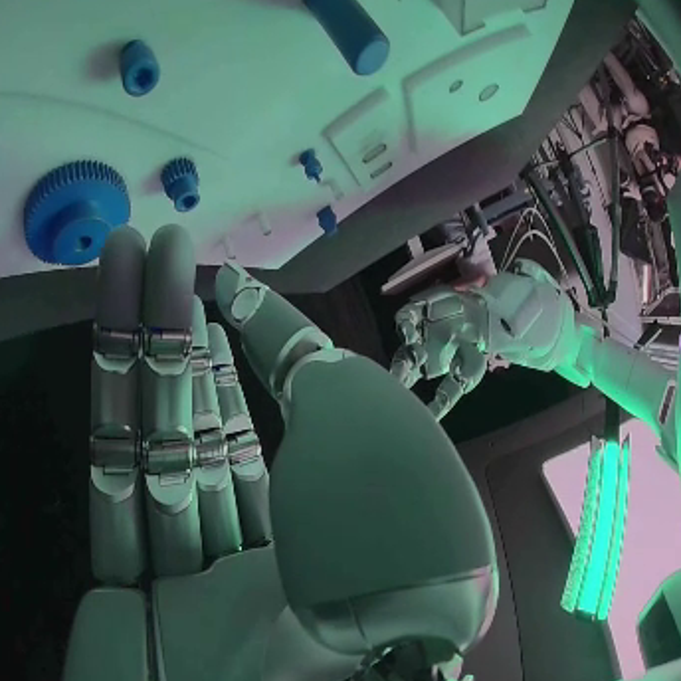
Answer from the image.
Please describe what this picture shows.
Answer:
The picture shows a robotic hand with jointed fingers beside a pale surface holding several blue parts, including gears, with another robotic hand and assorted equipment in the background.
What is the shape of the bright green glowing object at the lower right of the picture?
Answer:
It is a long, narrow and slightly curved strip.
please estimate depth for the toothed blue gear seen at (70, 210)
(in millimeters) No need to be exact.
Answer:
82
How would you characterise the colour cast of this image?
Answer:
The image has a strong green tint, with some pinkish areas.
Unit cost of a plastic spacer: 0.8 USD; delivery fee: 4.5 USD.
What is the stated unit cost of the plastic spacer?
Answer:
The stated unit cost of the plastic spacer is 0.8 USD.
